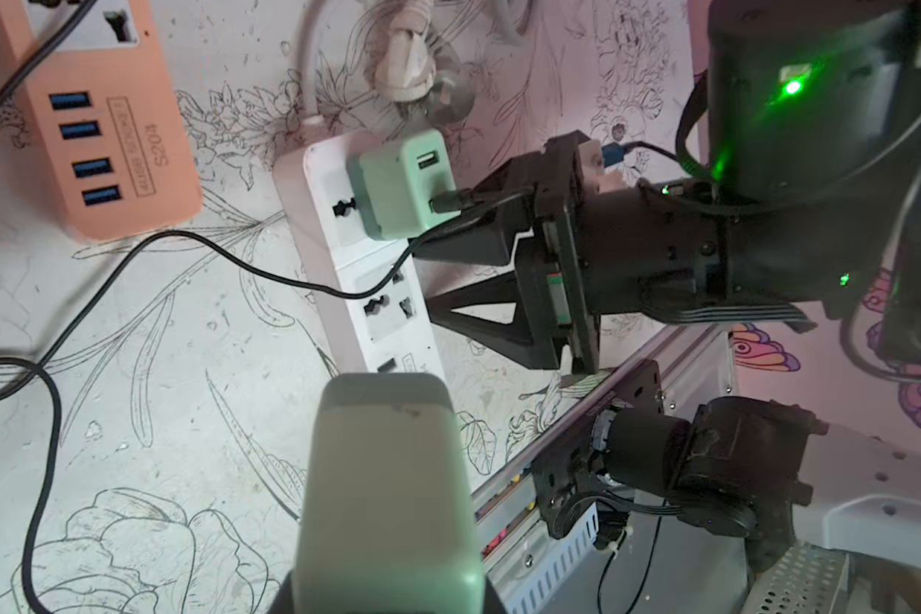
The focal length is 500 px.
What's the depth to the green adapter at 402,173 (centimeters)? ~23.6 cm
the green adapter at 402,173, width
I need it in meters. ~0.050 m
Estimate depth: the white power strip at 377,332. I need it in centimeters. ~26.9 cm
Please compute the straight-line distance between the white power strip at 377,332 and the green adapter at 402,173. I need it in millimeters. ~79 mm
